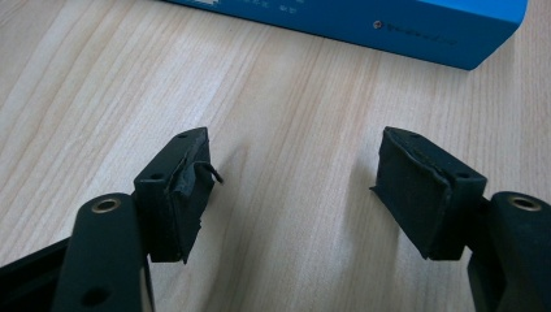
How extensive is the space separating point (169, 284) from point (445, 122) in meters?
0.12

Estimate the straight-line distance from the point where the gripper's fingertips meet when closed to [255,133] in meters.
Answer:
0.02

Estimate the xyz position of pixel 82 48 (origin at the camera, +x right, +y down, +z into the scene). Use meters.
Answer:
(-0.090, -0.050, 0.130)

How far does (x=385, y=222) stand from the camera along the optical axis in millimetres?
99

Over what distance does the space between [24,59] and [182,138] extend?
103 mm

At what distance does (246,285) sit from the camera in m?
0.09

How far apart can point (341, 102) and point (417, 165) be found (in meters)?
0.05

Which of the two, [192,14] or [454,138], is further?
[192,14]

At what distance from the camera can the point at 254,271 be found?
0.09 meters

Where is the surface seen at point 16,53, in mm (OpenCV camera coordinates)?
(-119, -47, 129)

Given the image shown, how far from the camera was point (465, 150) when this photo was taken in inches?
4.37

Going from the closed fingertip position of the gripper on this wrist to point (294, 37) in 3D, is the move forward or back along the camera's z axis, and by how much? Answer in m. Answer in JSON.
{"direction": "forward", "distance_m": 0.021}

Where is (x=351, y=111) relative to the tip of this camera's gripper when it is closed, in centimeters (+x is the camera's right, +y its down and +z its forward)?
(2.2, -2.5, 0.5)

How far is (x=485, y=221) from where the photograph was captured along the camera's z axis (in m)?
0.06

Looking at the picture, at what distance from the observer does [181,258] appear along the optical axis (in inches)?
2.80

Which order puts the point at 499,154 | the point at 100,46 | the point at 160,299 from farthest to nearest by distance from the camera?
the point at 100,46 → the point at 499,154 → the point at 160,299

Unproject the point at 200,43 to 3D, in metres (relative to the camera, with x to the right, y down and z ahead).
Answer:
(-0.035, -0.053, 0.132)

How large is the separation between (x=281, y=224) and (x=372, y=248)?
0.106 ft

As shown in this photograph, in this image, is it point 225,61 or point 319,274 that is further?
point 225,61

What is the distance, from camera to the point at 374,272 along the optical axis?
9.3cm

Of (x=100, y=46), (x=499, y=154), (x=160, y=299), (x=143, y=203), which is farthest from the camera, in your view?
(x=100, y=46)

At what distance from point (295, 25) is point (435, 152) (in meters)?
0.09

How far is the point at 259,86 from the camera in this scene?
12.2cm

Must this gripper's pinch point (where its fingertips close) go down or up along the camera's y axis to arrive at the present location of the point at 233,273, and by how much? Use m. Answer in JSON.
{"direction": "down", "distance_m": 0.032}

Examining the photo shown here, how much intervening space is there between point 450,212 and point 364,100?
6.5cm

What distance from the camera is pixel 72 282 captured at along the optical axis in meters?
0.04

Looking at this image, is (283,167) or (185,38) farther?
(185,38)
